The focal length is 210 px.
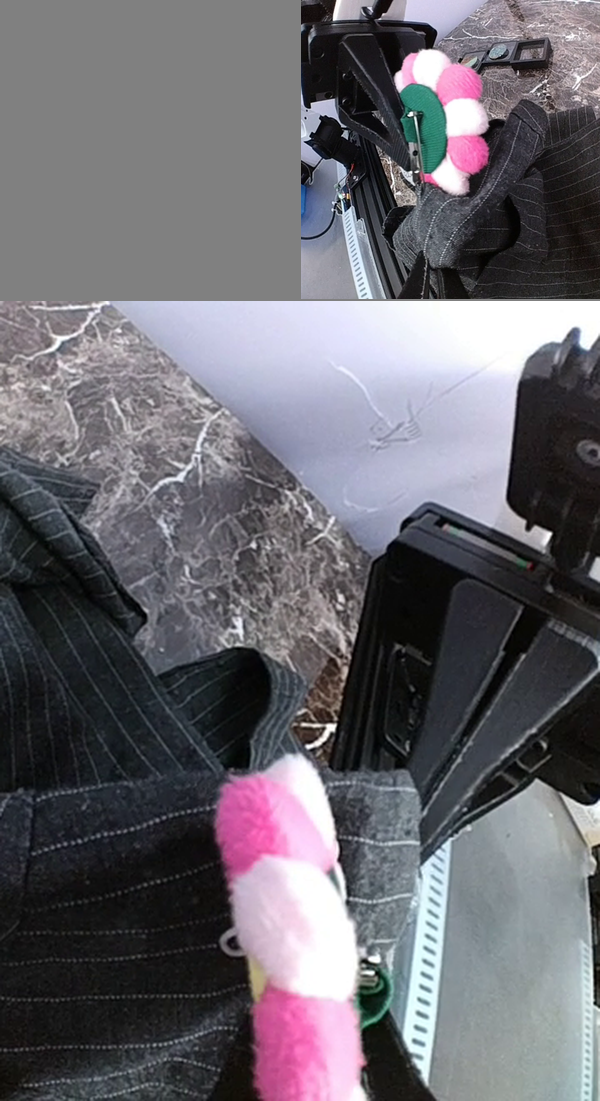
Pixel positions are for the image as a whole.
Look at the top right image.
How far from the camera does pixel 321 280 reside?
36.9 cm

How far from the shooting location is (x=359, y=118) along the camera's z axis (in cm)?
13.0

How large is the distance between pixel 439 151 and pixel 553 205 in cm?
15.6

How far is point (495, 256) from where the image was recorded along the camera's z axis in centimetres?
12.2

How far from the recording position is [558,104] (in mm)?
285

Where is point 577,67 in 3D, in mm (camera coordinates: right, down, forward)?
(213, -134, 293)

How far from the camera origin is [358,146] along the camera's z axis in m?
0.52

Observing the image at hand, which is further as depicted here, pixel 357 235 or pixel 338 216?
pixel 338 216

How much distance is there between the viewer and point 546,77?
0.32 m

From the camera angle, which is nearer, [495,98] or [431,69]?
[431,69]

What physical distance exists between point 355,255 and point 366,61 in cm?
38.3

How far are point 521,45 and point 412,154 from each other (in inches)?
15.20

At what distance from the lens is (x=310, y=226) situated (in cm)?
50.8

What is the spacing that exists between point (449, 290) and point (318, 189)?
0.69 meters

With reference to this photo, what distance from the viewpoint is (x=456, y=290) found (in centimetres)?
6.1

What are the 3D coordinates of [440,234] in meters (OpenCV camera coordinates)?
(-0.004, 0.034, 0.082)

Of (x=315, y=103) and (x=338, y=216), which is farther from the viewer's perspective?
(x=315, y=103)

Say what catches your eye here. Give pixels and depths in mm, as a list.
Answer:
- brooch (442,119): 82 mm
